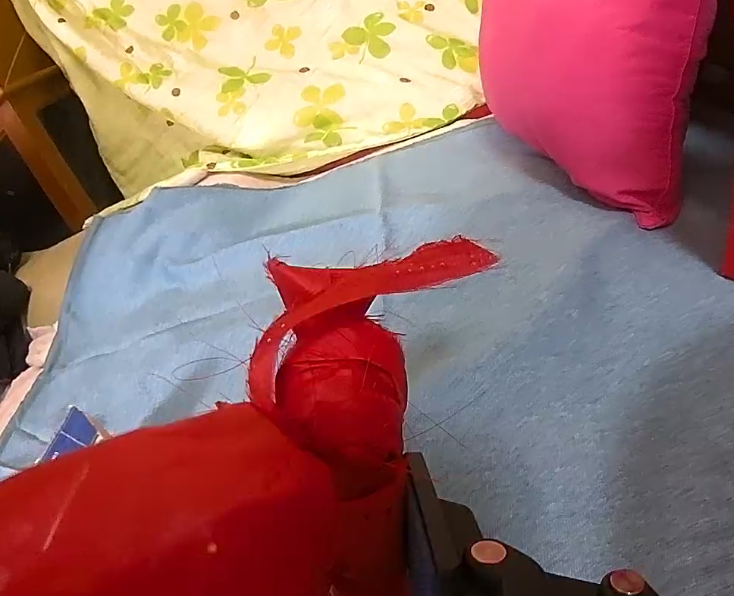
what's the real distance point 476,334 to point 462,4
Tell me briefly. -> Just about 687 millimetres.
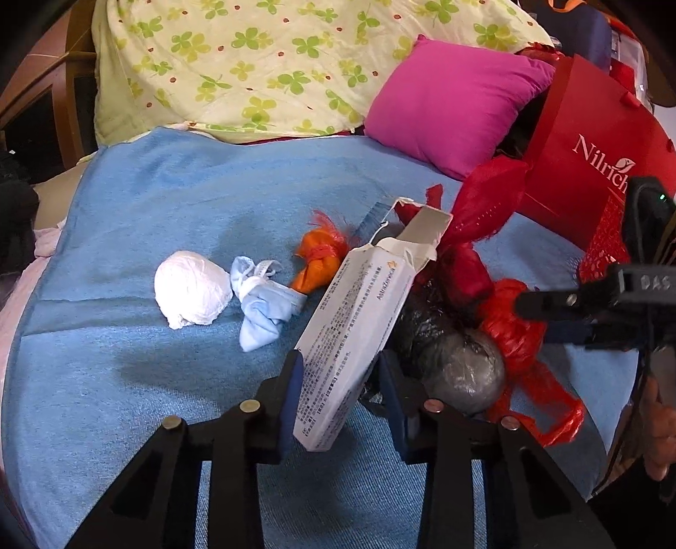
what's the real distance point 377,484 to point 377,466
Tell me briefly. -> Just about 11 millimetres.
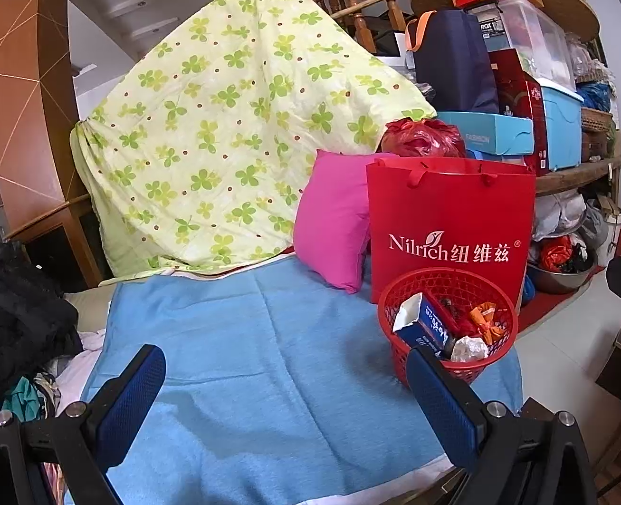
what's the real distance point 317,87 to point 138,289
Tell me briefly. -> Just about 901 millimetres.
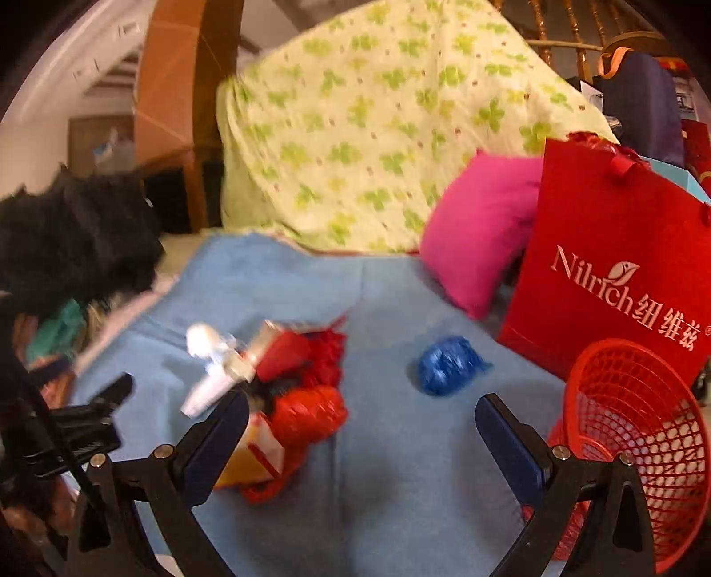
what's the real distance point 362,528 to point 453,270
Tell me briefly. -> Just about 462 millimetres.
